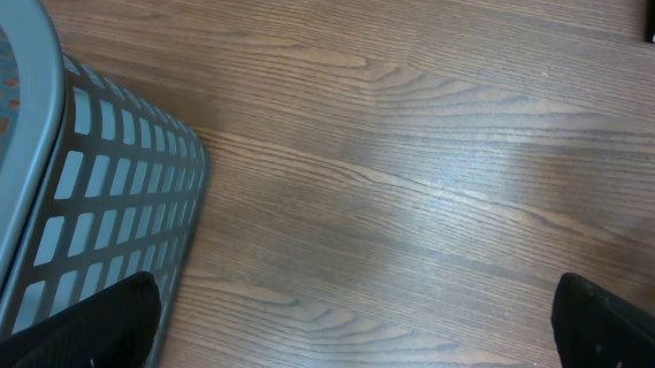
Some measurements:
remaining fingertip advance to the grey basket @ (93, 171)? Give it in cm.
12.3 cm
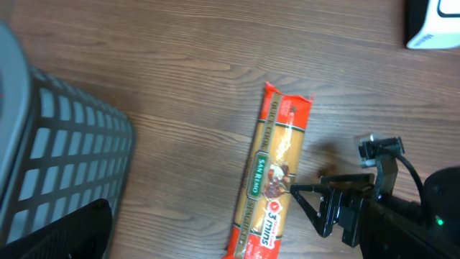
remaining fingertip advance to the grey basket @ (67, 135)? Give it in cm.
13.7 cm
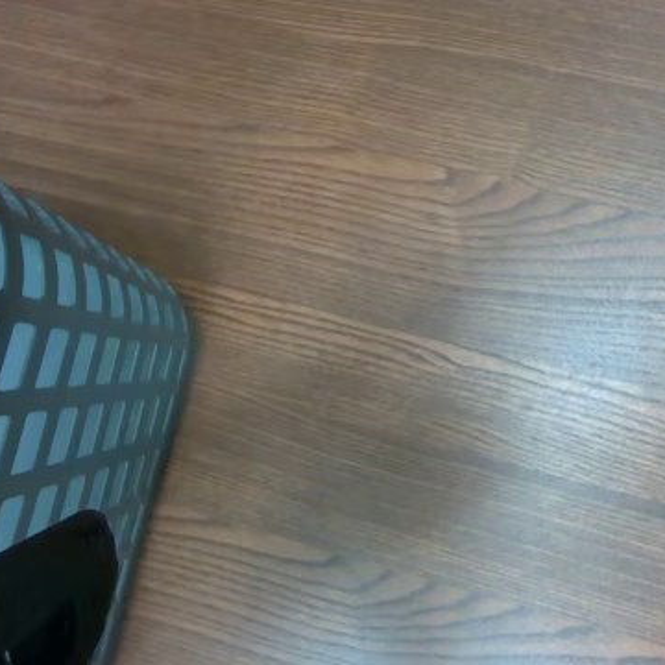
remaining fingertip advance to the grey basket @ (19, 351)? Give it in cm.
12.7 cm
